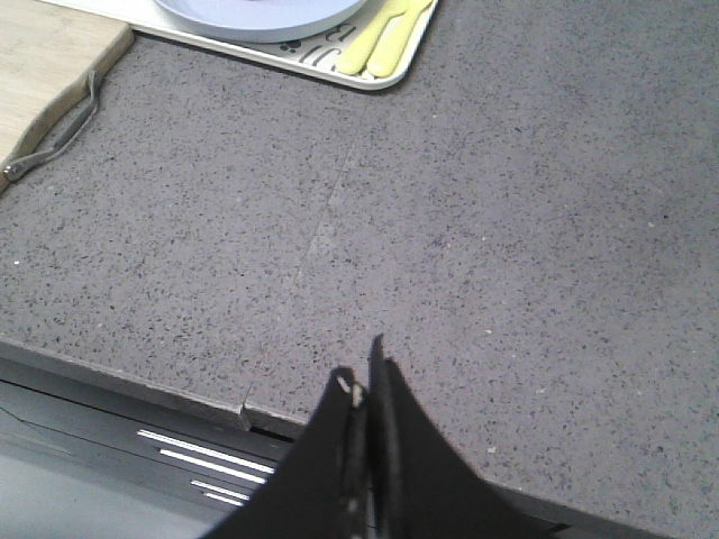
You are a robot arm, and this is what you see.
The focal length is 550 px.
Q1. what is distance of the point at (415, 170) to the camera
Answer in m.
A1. 0.418

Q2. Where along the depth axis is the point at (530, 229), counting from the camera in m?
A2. 0.390

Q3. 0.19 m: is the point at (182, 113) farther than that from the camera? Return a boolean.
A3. True

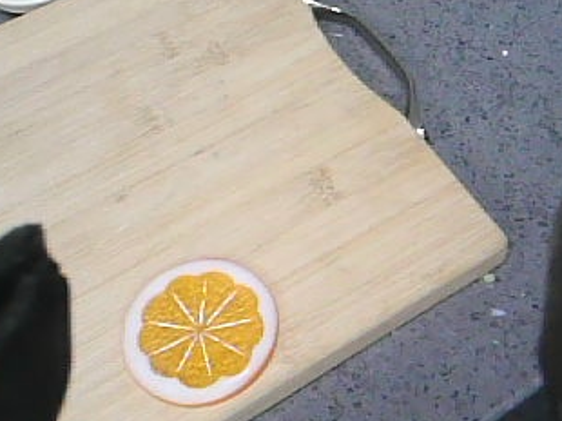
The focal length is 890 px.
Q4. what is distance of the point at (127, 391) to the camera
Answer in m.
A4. 0.338

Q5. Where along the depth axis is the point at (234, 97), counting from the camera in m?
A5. 0.405

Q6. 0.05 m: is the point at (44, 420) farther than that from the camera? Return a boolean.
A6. True

